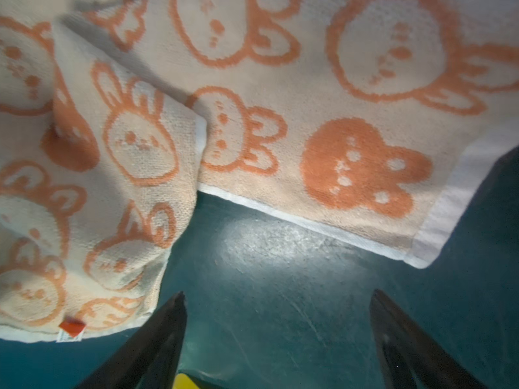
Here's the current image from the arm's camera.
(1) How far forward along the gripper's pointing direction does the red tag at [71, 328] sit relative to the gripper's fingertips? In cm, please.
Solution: ~3.9 centimeters.
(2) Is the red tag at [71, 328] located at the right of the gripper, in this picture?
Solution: No.
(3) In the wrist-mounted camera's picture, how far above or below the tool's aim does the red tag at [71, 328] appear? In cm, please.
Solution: Down by 7.6 centimeters.
